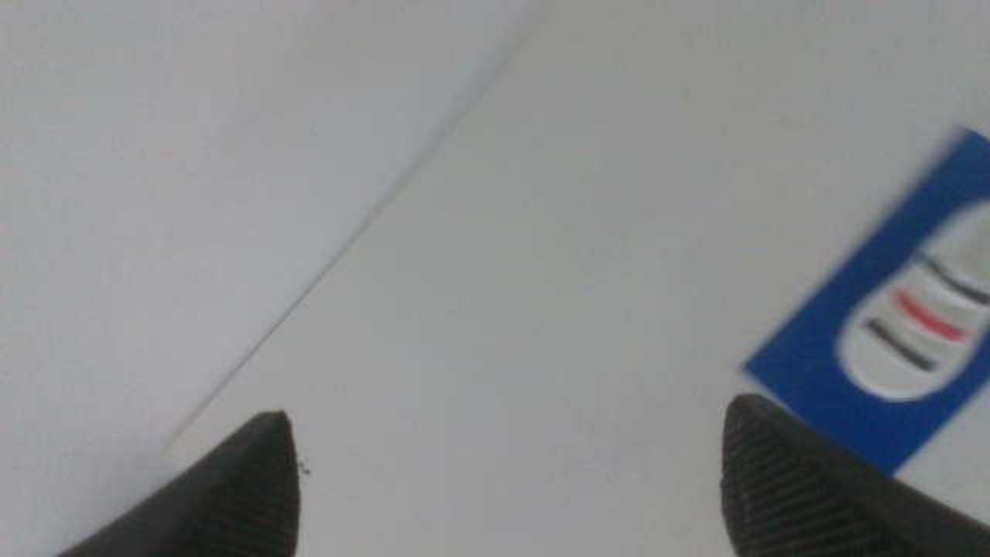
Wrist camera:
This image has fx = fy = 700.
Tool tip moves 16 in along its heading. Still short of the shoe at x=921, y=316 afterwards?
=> No.
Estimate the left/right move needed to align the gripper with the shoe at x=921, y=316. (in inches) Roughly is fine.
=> right 9
